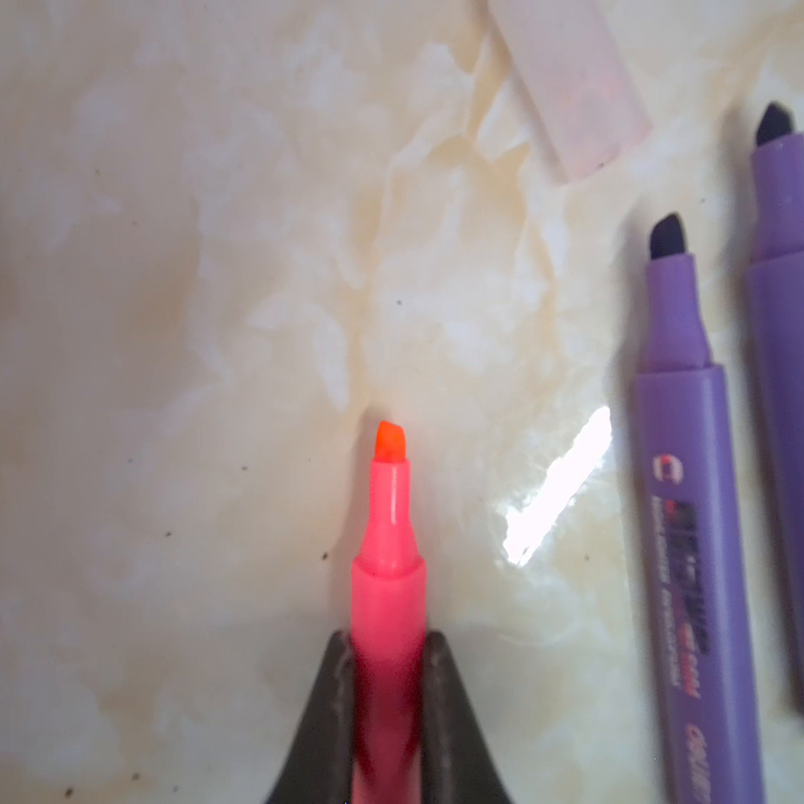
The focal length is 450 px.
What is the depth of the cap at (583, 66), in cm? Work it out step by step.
Real size ≈ 1.9 cm
Opposite edges: (527, 93), (617, 51)
Size in the image = √((617 − 527)² + (93 − 51)²) = 99 px
Distance = focal length × real size ÷ size in the image = 450 × 1.9 ÷ 99 = 8.6 cm
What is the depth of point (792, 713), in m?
0.100
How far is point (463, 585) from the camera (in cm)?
9.7
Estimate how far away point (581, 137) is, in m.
0.090
